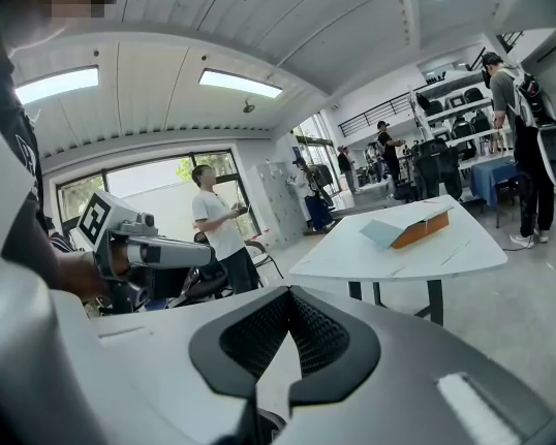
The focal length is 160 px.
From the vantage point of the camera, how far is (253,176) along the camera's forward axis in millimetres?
3179

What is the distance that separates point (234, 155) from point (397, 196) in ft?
11.460

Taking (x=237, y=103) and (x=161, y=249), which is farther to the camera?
(x=237, y=103)

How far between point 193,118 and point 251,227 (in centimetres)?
259.7

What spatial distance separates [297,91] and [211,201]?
2.748 m

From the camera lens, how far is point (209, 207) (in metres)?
1.291

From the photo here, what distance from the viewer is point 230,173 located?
352.6 cm

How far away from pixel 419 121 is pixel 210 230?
3.424 metres

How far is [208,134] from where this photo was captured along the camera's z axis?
108.38 inches

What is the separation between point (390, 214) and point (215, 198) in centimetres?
136.7

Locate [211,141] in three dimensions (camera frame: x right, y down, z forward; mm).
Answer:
(-1414, -1651, 2903)

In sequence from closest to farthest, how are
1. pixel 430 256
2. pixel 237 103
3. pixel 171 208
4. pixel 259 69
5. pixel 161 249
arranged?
pixel 161 249
pixel 430 256
pixel 259 69
pixel 237 103
pixel 171 208

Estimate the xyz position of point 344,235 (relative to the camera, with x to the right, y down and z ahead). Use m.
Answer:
(0.342, 0.073, 0.761)

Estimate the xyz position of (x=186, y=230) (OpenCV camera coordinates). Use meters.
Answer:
(-1.734, 0.173, 2.773)

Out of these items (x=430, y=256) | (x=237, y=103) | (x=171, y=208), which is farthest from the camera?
(x=171, y=208)

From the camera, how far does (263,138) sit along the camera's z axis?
3.824 metres

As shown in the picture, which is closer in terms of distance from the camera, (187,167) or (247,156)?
(187,167)

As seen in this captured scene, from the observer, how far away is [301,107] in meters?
2.997

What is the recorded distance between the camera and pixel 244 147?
343.0 cm

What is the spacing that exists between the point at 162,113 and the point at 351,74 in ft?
11.121

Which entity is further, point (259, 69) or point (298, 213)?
point (298, 213)

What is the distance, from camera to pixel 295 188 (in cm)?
362.0

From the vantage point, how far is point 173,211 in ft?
8.706
